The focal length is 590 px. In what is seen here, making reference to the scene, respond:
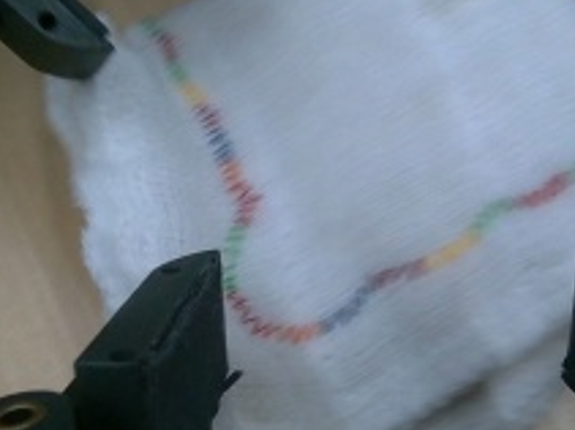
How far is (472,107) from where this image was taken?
0.157m

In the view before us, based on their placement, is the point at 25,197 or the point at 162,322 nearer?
the point at 162,322

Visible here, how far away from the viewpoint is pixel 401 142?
155 mm

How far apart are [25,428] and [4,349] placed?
86mm

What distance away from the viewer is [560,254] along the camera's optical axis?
14.0 centimetres

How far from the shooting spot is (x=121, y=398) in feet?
0.219

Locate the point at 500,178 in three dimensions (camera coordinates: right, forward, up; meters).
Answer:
(0.055, 0.149, 0.009)

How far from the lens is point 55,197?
16.4cm

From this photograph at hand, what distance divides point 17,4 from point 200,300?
8.1 cm

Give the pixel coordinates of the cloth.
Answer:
(412, 178)

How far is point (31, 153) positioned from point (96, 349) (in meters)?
0.116

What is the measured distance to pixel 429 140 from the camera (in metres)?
0.155

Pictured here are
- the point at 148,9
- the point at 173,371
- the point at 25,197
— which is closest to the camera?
the point at 173,371

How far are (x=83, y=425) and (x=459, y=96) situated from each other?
0.416 feet

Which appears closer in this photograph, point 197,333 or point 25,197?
point 197,333

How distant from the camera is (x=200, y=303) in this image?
0.083 m

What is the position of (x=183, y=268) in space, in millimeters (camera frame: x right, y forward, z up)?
(-15, 91, -8)

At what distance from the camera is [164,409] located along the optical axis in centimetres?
7.0
